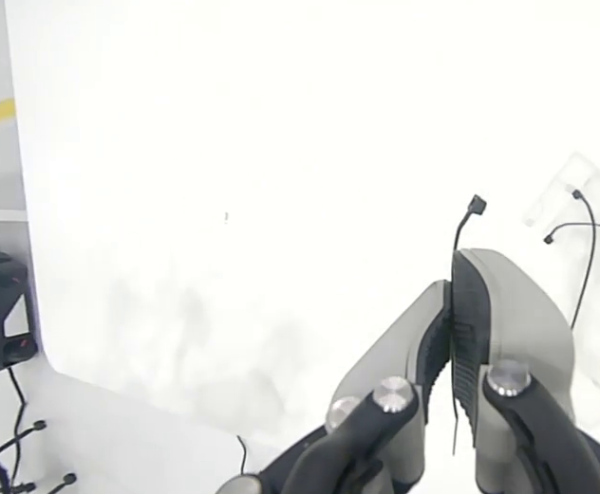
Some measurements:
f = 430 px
Of point (79, 471) and point (593, 398), the camera is closer to point (593, 398).
The 3D distance between point (246, 375) and point (341, 96) comes to 260 mm.
By my estimate, point (246, 375) is 420 mm from the camera.
Point (351, 337) appears at a camera distance of 318 mm.
From where the picture was taken, point (341, 96) is about 317 mm away.
